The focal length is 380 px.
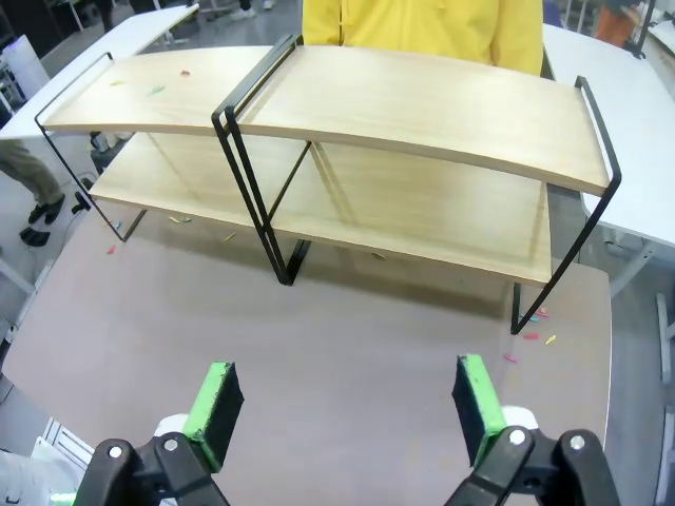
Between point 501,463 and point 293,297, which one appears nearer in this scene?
point 501,463

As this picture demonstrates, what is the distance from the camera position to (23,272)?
1.869 m

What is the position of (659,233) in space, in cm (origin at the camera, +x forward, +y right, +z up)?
(63.9, 72.3, 6.1)

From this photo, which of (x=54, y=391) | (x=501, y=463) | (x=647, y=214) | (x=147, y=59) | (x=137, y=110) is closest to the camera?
(x=501, y=463)

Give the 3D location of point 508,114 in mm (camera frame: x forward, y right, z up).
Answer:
(360, 182, 157)

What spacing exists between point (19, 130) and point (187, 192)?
141.3 cm

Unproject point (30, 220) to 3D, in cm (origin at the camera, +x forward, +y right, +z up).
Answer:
(206.9, -218.4, 28.3)

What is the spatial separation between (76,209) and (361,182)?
2006 millimetres

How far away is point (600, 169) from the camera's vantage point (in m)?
0.310

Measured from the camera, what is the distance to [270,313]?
63.7 cm

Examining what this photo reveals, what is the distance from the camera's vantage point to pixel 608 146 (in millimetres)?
307

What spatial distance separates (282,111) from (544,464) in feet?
1.268

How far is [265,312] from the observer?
0.639 m

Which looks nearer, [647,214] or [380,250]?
[380,250]

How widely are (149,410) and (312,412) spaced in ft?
0.920

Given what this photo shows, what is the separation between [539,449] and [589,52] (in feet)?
5.345

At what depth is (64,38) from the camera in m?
4.309

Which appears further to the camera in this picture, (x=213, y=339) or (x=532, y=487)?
(x=213, y=339)

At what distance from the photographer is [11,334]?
1.562 m

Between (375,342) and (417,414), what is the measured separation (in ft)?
0.437

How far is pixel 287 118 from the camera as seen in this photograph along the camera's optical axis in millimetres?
374

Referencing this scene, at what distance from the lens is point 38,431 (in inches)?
50.86

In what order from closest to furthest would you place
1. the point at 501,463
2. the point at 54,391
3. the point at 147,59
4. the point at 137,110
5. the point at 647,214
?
1. the point at 501,463
2. the point at 137,110
3. the point at 147,59
4. the point at 54,391
5. the point at 647,214
